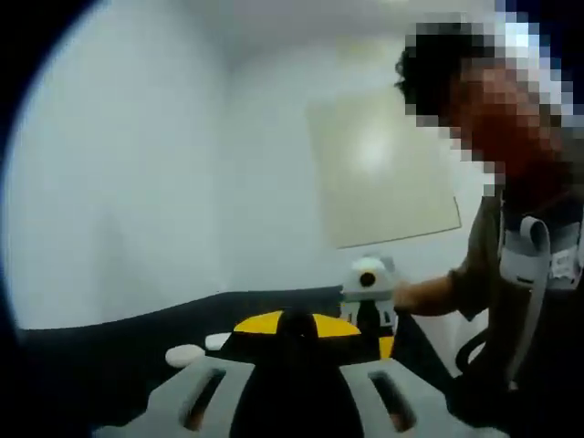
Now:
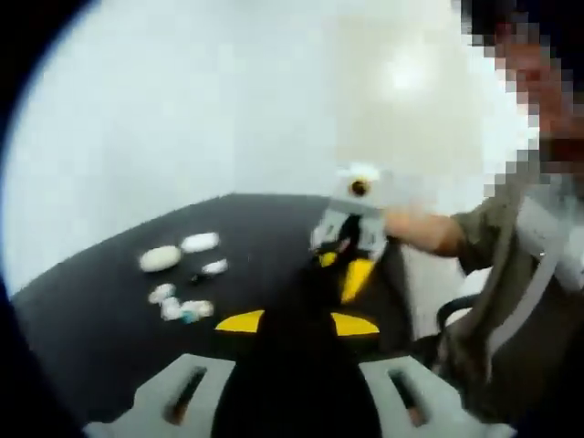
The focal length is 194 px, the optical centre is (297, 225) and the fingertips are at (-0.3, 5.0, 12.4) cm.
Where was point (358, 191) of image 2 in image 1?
[368, 281]
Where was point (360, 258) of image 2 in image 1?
[384, 335]
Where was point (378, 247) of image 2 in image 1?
[393, 322]
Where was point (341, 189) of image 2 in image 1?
[353, 282]
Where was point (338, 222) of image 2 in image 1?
[355, 309]
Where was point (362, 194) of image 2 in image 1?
[372, 283]
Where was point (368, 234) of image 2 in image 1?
[382, 313]
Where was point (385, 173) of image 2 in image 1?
[386, 261]
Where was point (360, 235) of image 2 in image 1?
[380, 318]
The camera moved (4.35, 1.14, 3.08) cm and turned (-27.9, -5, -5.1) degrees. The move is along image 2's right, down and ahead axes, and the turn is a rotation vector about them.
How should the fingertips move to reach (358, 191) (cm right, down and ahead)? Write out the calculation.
Same point in image 1: (368, 281)
Lens distortion: too large to triangulate
Depth by eye ≈ 24.1 cm
Right of the camera ≈ 7.9 cm
Down from the camera ≈ -4.5 cm
From the fingertips = (right, down, depth) − fingertips = (7.9, -4.5, 24.1) − (-0.3, 5.0, 12.4) = (8.2, -9.5, 11.7) cm
Between the fingers? no
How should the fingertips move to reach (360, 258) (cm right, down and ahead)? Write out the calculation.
Same point in image 1: (384, 335)
Lens distortion: too large to triangulate
Depth by eye ≈ 20.9 cm
Right of the camera ≈ 7.2 cm
Down from the camera ≈ 3.8 cm
From the fingertips = (right, down, depth) − fingertips = (7.2, 3.8, 20.9) − (-0.3, 5.0, 12.4) = (7.5, -1.2, 8.5) cm
Between the fingers? no
